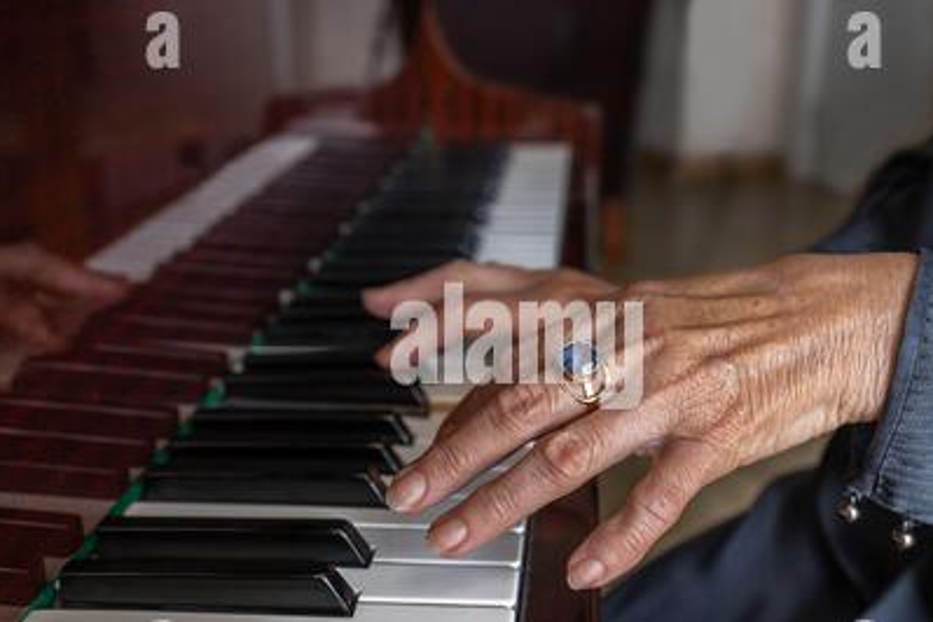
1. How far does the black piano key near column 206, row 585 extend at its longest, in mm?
88 mm
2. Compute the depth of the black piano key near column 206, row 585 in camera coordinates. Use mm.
561 mm
